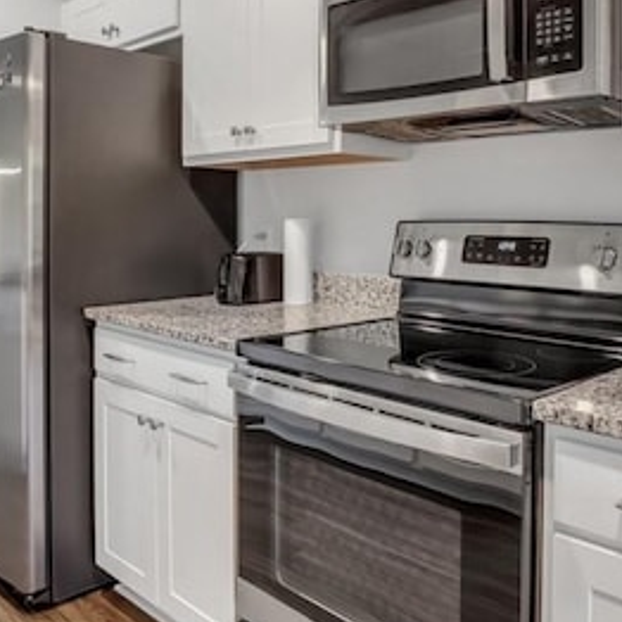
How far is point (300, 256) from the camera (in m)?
2.482
